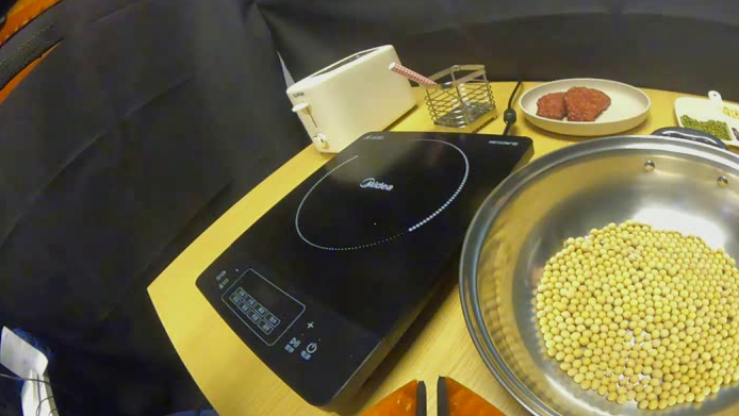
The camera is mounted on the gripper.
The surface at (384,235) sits 286 mm from the camera.
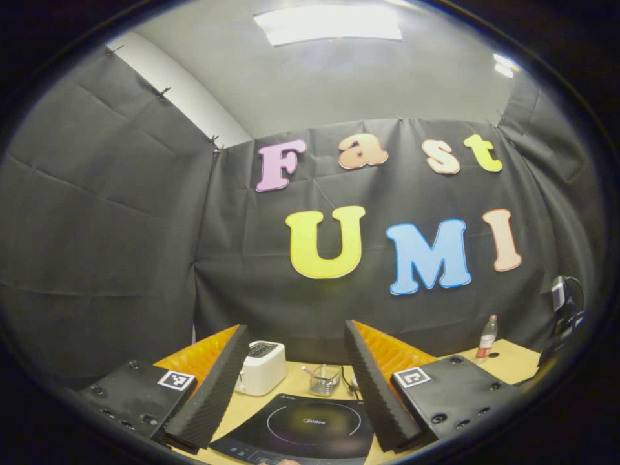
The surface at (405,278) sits 777 mm from the camera.
